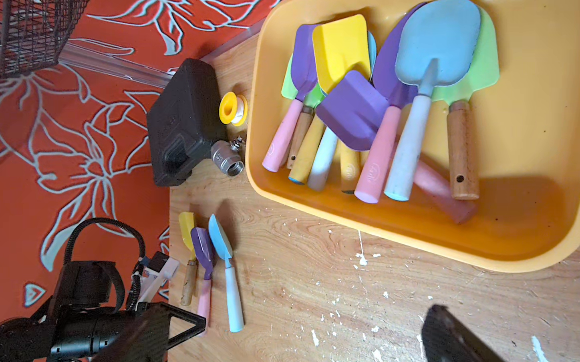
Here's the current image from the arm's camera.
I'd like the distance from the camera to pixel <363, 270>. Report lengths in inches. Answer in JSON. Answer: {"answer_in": 13.7}
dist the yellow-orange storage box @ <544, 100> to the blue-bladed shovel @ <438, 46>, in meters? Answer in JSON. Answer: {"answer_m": 0.102}
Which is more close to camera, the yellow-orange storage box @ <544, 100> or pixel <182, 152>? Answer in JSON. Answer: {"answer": "yellow-orange storage box @ <544, 100>"}
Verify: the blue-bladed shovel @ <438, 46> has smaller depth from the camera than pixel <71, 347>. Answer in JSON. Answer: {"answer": true}
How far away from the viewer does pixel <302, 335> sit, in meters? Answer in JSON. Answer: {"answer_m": 0.417}
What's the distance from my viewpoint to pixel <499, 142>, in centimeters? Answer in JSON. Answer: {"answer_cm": 25.1}
